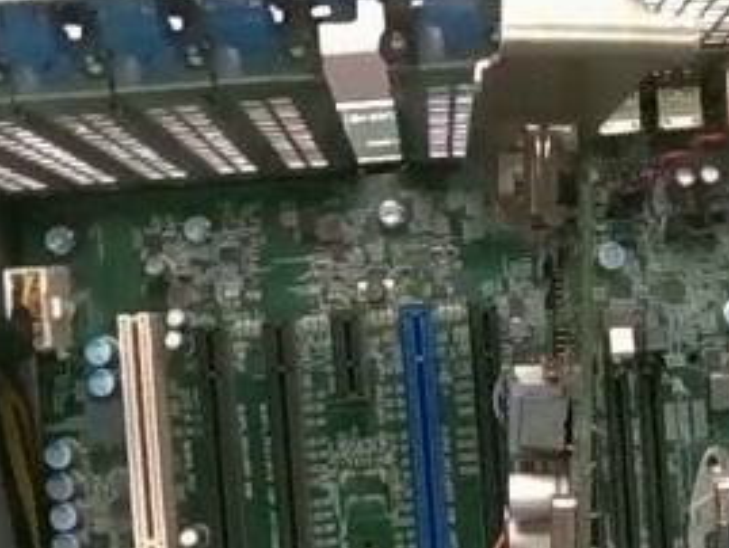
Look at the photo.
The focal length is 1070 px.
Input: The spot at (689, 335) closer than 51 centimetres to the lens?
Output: Yes.
